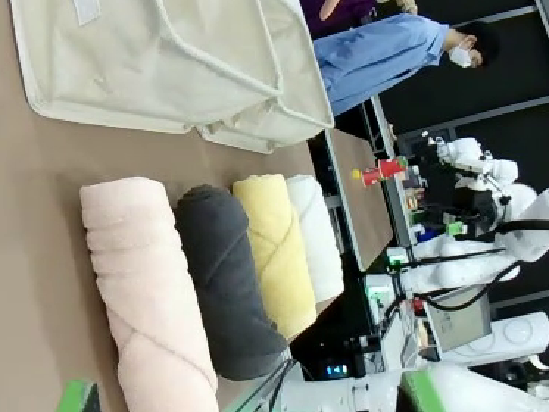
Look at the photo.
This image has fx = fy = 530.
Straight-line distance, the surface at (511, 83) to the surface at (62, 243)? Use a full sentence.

The estimated distance from the surface at (62, 243) to the surface at (511, 83) is 13.7 feet.

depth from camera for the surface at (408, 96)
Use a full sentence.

The camera is separated from the surface at (408, 96) by 13.8 feet.

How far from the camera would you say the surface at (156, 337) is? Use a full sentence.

The estimated depth of the surface at (156, 337) from the camera is 1.3 feet.

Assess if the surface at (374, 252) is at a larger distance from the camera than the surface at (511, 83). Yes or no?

No

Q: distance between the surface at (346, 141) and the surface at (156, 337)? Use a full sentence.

The estimated distance from the surface at (156, 337) to the surface at (346, 141) is 6.3 feet.

